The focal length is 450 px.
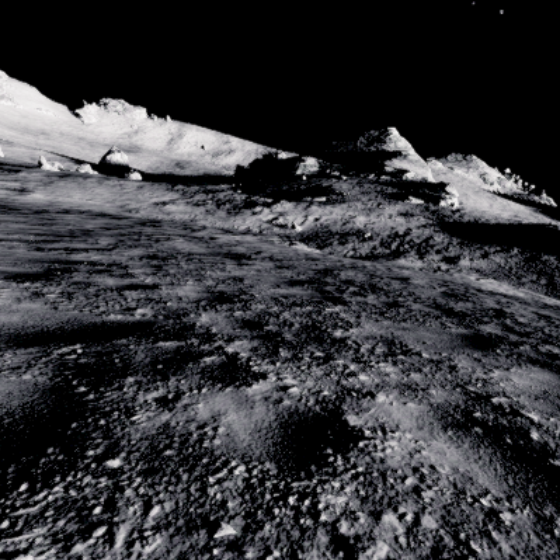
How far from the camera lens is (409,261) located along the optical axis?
2313 cm

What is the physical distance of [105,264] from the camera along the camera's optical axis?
7035mm

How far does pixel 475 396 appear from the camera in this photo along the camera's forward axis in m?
2.92

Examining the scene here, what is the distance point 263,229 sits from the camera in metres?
29.6

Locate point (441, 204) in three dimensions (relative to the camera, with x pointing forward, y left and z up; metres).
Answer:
(50.00, -17.91, 8.24)

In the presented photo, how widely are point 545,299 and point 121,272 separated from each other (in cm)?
1715

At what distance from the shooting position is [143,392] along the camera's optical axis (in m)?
2.22

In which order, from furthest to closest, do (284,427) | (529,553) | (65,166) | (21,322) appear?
(65,166) > (21,322) > (284,427) > (529,553)

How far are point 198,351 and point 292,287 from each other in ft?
16.2

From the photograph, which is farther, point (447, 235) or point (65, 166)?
point (65, 166)

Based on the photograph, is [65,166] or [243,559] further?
[65,166]

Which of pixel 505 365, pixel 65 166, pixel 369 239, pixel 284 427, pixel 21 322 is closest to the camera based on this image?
pixel 284 427

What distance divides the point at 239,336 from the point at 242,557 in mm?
2588

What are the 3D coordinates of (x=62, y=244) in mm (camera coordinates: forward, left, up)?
(9015, 4236, 653)

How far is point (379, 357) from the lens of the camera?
365 centimetres

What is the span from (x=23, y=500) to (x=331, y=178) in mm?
61285

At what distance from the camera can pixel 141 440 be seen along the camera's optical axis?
67.9 inches

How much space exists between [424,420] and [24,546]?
1.90m

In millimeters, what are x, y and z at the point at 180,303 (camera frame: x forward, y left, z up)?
(4831, 1058, -268)

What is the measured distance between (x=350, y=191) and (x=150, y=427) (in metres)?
52.1

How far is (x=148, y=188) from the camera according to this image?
35.7m

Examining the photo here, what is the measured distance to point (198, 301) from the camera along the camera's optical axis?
5.17 meters

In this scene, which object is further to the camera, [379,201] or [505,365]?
[379,201]
